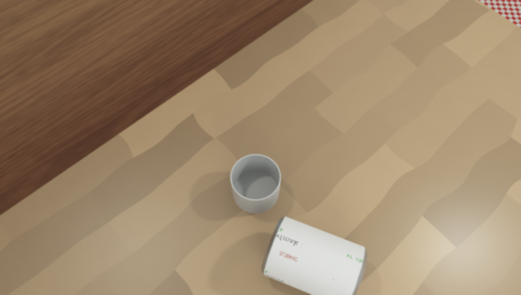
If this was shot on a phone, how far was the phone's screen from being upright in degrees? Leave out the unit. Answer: 62
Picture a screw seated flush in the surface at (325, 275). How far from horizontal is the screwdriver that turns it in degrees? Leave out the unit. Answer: 60
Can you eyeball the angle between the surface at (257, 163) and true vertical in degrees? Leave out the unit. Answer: 1
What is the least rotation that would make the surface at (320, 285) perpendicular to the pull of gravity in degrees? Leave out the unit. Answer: 53
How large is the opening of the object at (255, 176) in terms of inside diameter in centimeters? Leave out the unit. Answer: 6.2
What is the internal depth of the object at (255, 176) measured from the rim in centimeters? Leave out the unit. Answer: 4.9
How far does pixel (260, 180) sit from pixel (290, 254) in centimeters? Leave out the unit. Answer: 14.3
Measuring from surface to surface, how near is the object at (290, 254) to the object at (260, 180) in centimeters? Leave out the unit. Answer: 2.9
